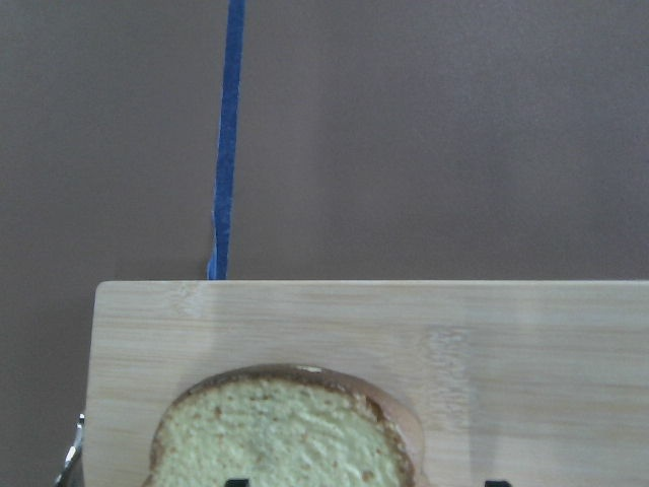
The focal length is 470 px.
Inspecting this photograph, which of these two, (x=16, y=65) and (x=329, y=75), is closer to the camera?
(x=329, y=75)

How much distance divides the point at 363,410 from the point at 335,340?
3.4cm

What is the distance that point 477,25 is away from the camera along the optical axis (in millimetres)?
209

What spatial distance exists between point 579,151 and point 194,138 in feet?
0.587

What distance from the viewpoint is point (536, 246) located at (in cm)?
18.9

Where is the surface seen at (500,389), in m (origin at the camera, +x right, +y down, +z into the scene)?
(0.064, 0.054, 0.171)

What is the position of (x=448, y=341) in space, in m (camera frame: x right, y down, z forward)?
(0.047, 0.038, 0.178)

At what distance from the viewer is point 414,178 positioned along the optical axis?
0.207 metres

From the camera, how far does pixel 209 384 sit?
18.2 centimetres

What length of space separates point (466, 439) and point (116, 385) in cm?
15.3

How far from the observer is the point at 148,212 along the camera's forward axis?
0.242 metres

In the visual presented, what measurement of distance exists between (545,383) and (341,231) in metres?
0.101

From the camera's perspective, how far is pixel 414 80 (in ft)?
0.701

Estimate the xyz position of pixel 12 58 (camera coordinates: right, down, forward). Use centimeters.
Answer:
(-19.2, -11.3, 28.7)

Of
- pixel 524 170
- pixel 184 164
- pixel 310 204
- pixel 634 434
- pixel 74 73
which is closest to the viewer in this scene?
pixel 634 434

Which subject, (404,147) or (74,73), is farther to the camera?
(74,73)

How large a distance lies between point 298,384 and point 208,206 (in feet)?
0.344

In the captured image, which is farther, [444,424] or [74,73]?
[74,73]

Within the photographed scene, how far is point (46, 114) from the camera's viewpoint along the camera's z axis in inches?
10.72

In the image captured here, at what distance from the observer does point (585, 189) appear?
187 mm

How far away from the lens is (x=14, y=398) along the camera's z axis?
247 mm

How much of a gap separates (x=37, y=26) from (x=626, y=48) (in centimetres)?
31.8

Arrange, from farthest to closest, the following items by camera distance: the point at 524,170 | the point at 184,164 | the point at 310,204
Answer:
1. the point at 184,164
2. the point at 310,204
3. the point at 524,170
